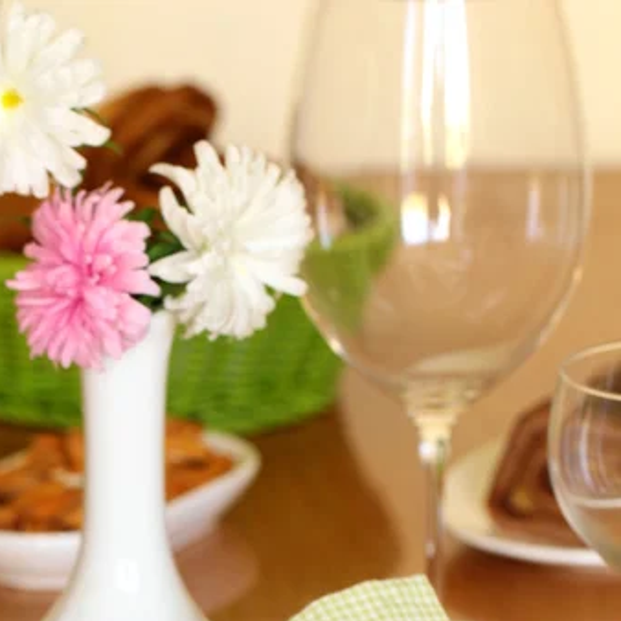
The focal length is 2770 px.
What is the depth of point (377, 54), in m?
1.071
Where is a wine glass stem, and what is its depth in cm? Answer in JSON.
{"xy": [434, 496], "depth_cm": 113.9}
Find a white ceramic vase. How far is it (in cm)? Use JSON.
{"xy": [118, 574], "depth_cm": 105.0}
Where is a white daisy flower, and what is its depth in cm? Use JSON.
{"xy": [232, 239], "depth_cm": 97.7}
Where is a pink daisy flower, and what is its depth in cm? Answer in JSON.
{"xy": [83, 280], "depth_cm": 97.0}
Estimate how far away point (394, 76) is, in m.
1.070
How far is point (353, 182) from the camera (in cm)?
109.8
